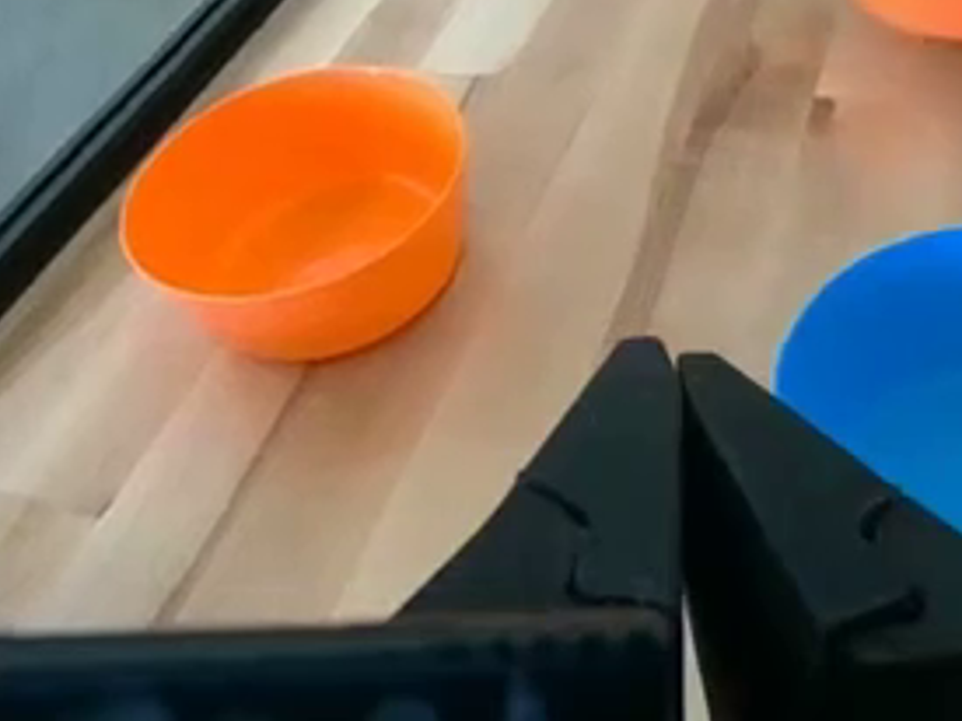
Fingers open to 9 centimeters. Is the orange bowl at [299, 194] narrow enough for them?
1) Yes
2) No
2
Should the orange bowl at [299, 194] be moved right or left so that it lands in the horizontal middle of the photo?
1) left
2) right
2
